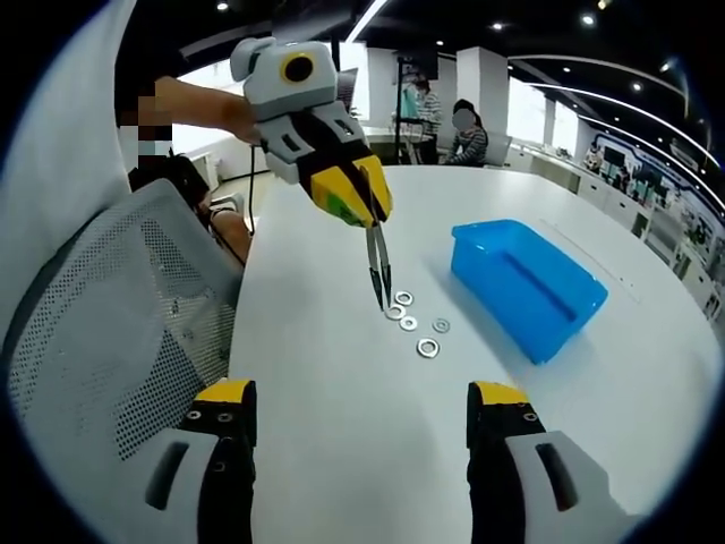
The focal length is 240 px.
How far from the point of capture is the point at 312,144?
0.158m

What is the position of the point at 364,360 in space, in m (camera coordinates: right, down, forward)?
(0.000, 0.066, 0.180)

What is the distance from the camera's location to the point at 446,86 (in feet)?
10.641

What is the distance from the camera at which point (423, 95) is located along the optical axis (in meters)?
1.632

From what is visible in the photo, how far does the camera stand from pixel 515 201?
0.499 metres

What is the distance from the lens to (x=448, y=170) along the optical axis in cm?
70.3

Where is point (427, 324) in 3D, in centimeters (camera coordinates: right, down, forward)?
(5.7, 4.4, 20.7)

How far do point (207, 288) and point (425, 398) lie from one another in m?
0.248

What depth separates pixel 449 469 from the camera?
4.21 inches

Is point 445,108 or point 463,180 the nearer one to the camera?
point 463,180

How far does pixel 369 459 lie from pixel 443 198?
0.481 m

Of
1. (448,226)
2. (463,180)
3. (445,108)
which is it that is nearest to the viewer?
(448,226)

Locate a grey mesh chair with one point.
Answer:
(103, 329)

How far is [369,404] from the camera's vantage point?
0.150 meters

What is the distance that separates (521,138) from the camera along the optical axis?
3.580 metres

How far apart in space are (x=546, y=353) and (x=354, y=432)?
0.162 meters

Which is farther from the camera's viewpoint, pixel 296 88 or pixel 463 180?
pixel 463 180

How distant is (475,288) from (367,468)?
195 millimetres
